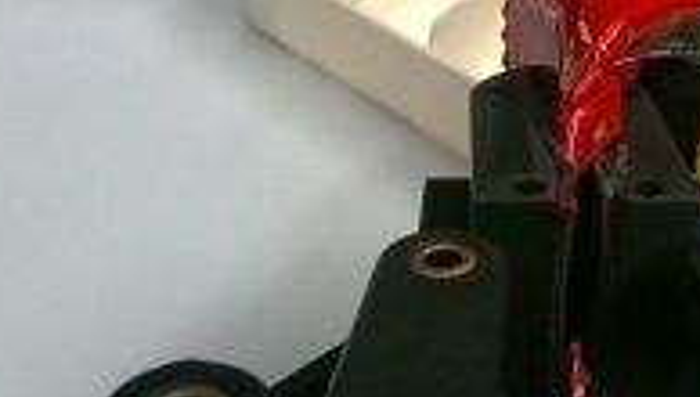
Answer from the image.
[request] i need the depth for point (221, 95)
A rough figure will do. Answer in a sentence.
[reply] Seen from the camera, point (221, 95) lies at a depth of 351 mm.
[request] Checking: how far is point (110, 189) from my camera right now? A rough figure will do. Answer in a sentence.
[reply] Point (110, 189) is at a depth of 312 mm.
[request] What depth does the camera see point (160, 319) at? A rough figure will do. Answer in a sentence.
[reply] From the look of it, point (160, 319) is 280 mm from the camera.
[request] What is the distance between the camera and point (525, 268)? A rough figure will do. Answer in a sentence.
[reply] In this image, the depth of point (525, 268) is roughly 78 mm.
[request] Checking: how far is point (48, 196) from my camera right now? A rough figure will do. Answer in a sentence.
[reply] In this image, the depth of point (48, 196) is roughly 306 mm.
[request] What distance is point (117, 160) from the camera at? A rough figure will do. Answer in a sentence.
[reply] Point (117, 160) lies at roughly 321 mm from the camera.
